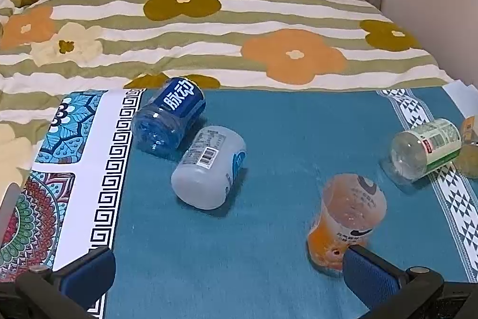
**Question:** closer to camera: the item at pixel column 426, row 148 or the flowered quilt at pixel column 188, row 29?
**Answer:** The item at pixel column 426, row 148

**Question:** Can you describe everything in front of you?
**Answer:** Several plastic bottles and cup-like containers are spread over a teal cloth with patterned borders. Behind it is a striped, flowered bedcover, and the two tips of my gripper show at the lower left and lower right.

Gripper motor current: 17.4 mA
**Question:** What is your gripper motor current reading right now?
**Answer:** My gripper motor current reads 17.4 mA.

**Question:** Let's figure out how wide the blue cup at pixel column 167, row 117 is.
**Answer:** 6.0 cm

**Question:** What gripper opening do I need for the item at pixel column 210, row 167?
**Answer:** 5.8 cm

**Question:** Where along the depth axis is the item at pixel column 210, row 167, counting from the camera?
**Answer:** 34.6 cm

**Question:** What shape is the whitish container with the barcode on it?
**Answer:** It is roughly cylindrical, with rounded edges.

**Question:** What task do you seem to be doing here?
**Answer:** You can't be certain from one photo, but it looks like I'm about to pick up or sort the containers lying in front of me.

